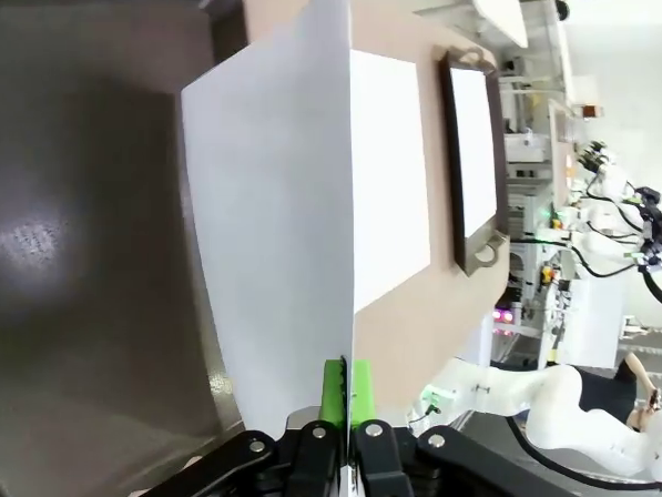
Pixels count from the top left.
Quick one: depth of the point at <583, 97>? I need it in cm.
About 382.4 centimetres

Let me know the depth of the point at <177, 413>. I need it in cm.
About 28.2 centimetres

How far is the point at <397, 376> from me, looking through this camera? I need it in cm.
About 55.8 centimetres

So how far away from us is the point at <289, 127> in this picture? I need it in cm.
About 15.0 centimetres

